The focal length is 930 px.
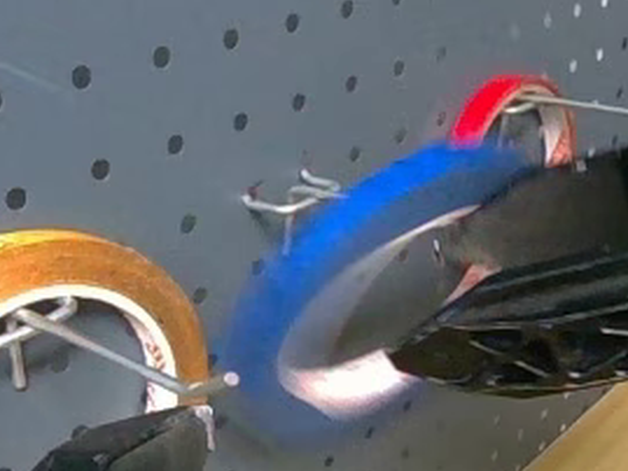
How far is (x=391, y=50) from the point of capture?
0.316 metres

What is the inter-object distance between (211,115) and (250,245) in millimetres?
43

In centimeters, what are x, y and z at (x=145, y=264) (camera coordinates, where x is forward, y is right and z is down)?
(25.2, -4.4, 0.8)

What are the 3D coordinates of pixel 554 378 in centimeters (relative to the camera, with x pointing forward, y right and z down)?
(18.5, 5.0, 3.0)

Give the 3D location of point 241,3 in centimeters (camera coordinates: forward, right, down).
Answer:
(26.9, -1.9, -6.3)

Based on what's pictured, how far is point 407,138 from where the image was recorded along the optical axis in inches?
13.11

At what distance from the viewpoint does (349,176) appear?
31.4 cm

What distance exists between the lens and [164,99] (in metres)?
0.255

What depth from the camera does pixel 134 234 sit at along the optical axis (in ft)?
0.840

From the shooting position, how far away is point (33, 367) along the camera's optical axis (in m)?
0.241

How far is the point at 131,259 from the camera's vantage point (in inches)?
9.80

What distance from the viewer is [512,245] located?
0.709 feet

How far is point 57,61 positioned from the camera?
0.233 m

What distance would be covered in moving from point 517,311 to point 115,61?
12.3 centimetres

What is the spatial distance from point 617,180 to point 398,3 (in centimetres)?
14.7
